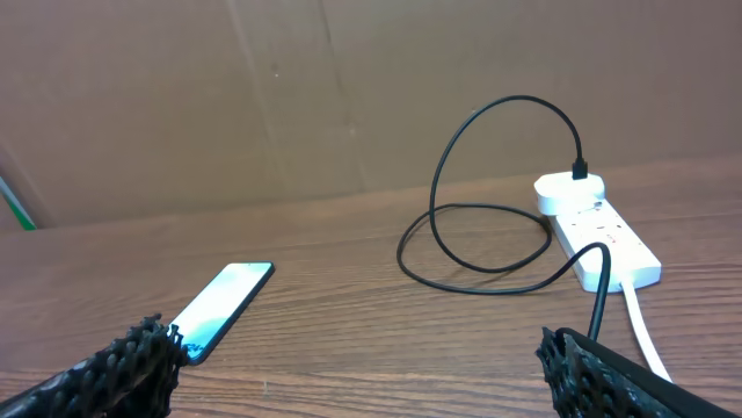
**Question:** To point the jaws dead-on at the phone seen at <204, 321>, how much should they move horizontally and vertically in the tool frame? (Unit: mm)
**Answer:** Left 179 millimetres / down 211 millimetres.

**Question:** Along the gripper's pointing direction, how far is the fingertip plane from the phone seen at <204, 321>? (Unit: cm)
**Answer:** 24.7 centimetres.

